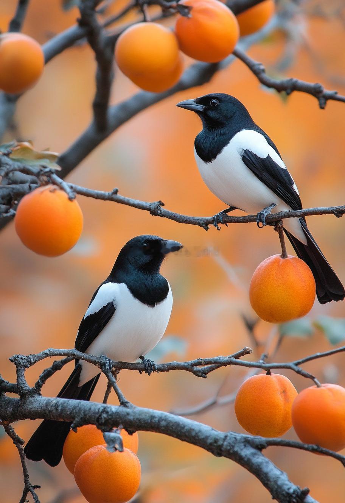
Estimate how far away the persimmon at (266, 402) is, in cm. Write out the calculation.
Edges: (266, 374), (266, 437)
True size ≈ 6.2 cm
Apparent size = 437 − 374 = 63 px
Focal length ≈ 7600 px
Depth = focal length × true size / apparent size = 7600 × 6.2 / 63 = 747.9 cm
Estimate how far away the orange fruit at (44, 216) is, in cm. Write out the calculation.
Edges: (48, 185), (48, 257)
True size ≈ 6.9 cm
Apparent size = 257 − 185 = 72 px
Depth = focal length × true size / apparent size = 7600 × 6.9 / 72 = 728.3 cm
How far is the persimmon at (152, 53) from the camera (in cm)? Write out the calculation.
Edges: (148, 22), (148, 92)
True size ≈ 6.9 cm
Apparent size = 92 − 22 = 70 px
Depth = focal length × true size / apparent size = 7600 × 6.9 / 70 = 749.1 cm
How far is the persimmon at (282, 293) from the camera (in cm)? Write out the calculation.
Edges: (279, 254), (279, 323)
True size ≈ 6.7 cm
Apparent size = 323 − 254 = 69 px
Depth = focal length × true size / apparent size = 7600 × 6.7 / 69 = 738.0 cm
